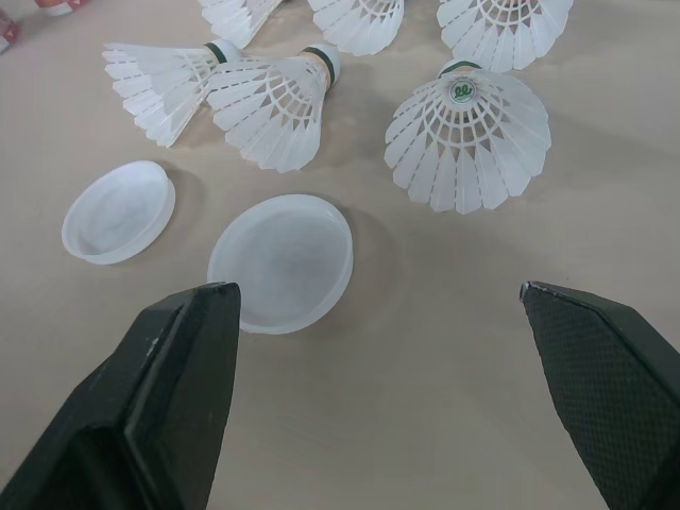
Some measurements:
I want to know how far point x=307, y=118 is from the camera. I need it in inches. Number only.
8.6

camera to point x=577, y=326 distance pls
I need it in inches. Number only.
3.0

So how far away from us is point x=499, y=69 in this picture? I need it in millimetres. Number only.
211

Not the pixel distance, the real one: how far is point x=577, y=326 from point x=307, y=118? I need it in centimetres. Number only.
17.6

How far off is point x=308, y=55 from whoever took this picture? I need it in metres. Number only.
0.229

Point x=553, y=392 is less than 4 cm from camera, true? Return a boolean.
false

